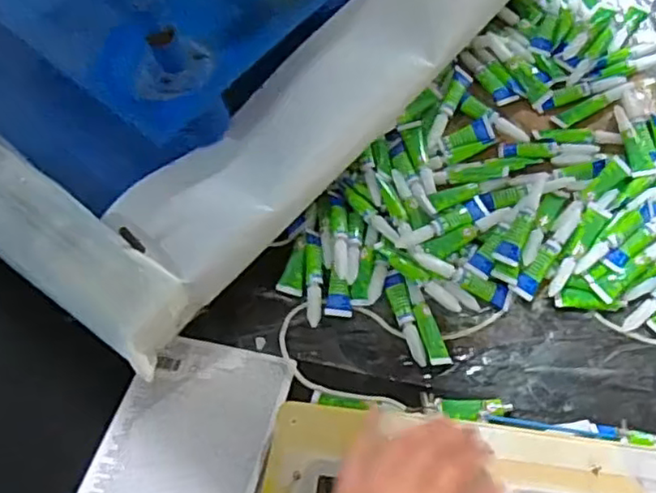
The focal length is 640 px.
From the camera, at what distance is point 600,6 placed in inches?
22.98

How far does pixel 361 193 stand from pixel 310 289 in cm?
9.1

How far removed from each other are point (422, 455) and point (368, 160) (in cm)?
26.4

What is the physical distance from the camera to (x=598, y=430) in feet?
1.435

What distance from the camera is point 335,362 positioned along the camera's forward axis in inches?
19.53

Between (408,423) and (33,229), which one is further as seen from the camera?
(33,229)

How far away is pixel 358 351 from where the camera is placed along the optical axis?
50.3 centimetres

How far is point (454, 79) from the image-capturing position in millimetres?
568

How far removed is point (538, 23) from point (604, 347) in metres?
0.306

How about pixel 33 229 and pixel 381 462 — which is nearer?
pixel 381 462

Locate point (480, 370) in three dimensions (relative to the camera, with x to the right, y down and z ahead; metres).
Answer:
(0.116, 0.094, 0.476)

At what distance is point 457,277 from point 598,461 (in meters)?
0.163

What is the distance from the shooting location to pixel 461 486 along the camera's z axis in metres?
0.347

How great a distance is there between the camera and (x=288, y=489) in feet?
1.395

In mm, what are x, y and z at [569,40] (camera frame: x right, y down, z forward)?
(221, -187, 568)

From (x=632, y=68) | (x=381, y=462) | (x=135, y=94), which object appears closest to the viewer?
(x=381, y=462)

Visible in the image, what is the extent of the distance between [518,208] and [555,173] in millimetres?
50

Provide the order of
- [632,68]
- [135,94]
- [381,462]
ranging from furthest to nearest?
[632,68] → [135,94] → [381,462]

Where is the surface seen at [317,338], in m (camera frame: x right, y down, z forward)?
(-0.007, 0.072, 0.506)

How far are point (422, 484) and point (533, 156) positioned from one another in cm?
30.4

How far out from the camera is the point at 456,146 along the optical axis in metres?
0.551

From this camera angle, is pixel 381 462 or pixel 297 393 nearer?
pixel 381 462

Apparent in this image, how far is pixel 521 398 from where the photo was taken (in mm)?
466
